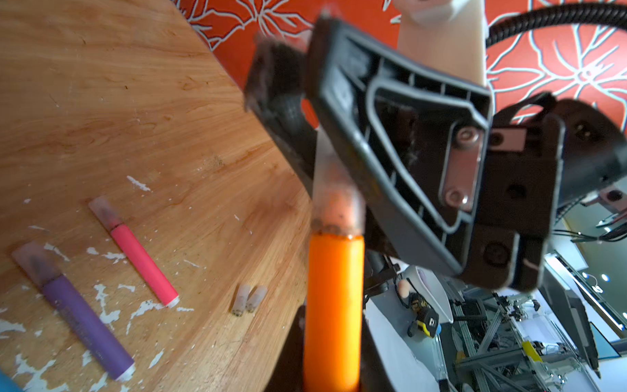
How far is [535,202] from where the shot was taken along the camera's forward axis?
79 millimetres

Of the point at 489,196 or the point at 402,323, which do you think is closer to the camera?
the point at 489,196

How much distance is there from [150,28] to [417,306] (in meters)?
0.960

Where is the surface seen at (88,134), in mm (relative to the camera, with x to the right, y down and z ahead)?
(-270, -70, 287)

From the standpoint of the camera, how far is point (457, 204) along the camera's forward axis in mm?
75

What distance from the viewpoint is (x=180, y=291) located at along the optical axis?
281 millimetres

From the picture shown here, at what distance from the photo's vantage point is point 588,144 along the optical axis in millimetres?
118

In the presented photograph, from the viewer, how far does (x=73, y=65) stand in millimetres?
313

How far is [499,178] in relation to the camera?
87 millimetres

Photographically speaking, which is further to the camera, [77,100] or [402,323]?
[402,323]

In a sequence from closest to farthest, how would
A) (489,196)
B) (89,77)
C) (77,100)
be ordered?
(489,196) < (77,100) < (89,77)

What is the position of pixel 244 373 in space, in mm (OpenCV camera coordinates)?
(-82, 198, 289)

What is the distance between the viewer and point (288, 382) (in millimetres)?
59

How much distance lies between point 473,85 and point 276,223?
1.362ft

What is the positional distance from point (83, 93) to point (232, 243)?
0.862 ft

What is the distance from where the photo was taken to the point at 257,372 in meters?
0.301

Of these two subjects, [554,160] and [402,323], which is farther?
[402,323]

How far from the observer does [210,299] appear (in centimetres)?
30.1

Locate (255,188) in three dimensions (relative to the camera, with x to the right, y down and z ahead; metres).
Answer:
(-0.114, -0.015, 0.466)

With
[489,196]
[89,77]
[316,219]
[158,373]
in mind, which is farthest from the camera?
[89,77]

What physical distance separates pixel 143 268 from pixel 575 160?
0.363m

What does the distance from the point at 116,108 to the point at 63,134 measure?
78mm
